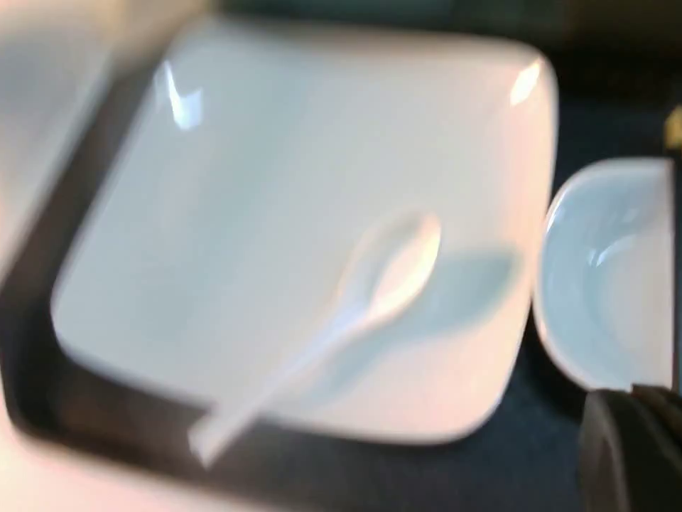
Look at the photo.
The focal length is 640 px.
The distance from the camera to pixel (302, 477) is 311 mm.
From the camera's viewpoint, the farther of pixel (270, 139) and pixel (464, 381) is pixel (270, 139).
Out of pixel (154, 72) and pixel (283, 395), the one further from the camera is pixel (154, 72).
Pixel (555, 465) sits 290 mm from the camera.
The camera's distance to pixel (523, 262) comes out to 324 mm.
Straight-line distance, pixel (154, 72) to pixel (283, 395): 243 mm.
The direct distance between pixel (555, 465) and pixel (270, 139) works out to 248 mm.
